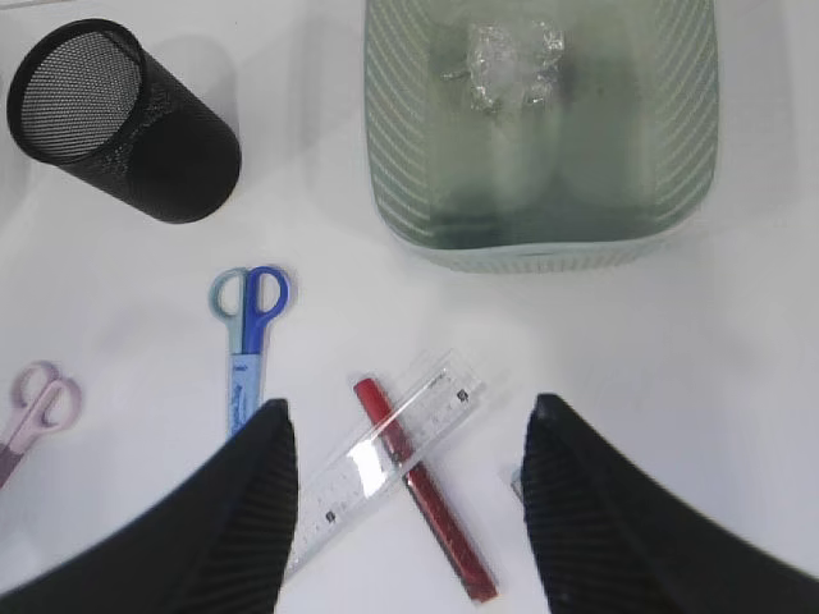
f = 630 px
Euclidean distance, fingertips → the red glue pen at pixel (429, 513)? In centimetres, please. Round it. Don't use digits.
Answer:
Twenty-three centimetres
Euclidean distance, fingertips → the ruler at pixel (385, 467)? In centimetres, please. Round it. Don't use digits.
Answer:
Twenty-three centimetres
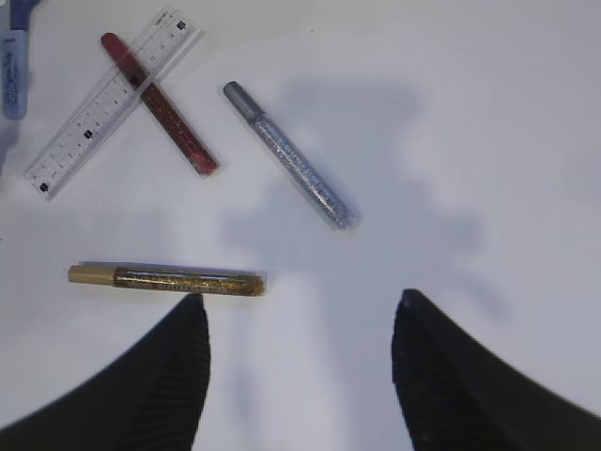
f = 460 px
Euclidean distance, fingertips → the gold glue pen? In centimetres, please. Round it. Don't use digits.
Answer:
Twenty centimetres
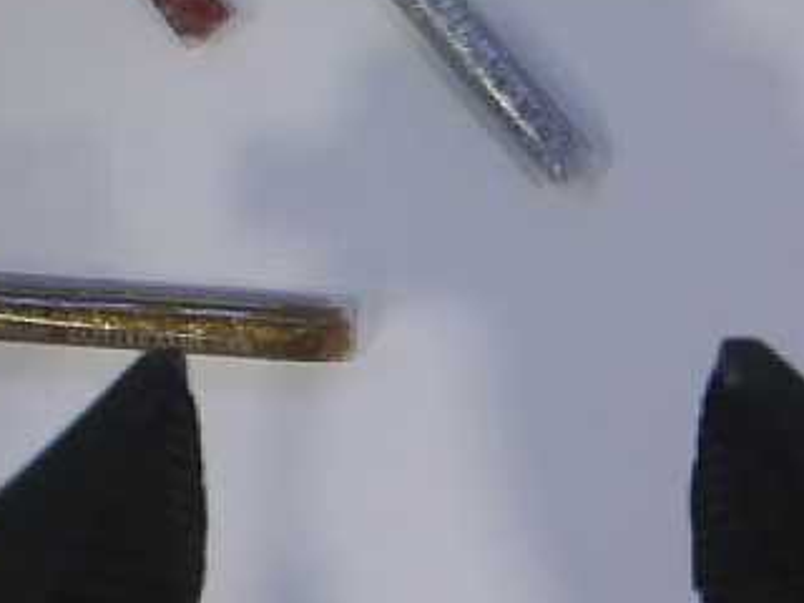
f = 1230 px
Euclidean distance, fingertips → the gold glue pen? In centimetres, please. Round it. Don't use digits.
Answer:
Twenty centimetres
